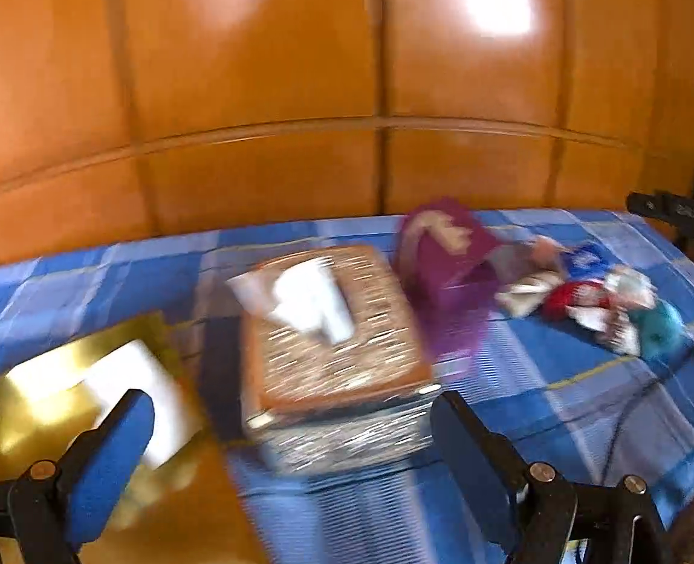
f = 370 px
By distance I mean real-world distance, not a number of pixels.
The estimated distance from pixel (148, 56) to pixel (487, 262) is 0.503 m.
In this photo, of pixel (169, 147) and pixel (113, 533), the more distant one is pixel (169, 147).
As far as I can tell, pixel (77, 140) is 0.433 m from the camera.
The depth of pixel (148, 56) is 0.399 m.
